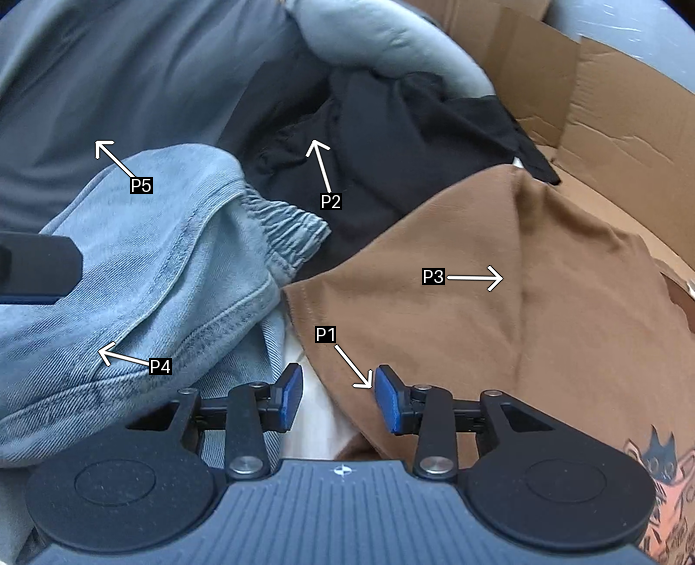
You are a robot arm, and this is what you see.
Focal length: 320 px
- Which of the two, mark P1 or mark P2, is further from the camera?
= mark P2
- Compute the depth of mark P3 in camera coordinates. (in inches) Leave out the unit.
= 8.0
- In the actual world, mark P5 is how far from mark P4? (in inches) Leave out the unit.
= 10.0
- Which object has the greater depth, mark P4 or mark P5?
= mark P5
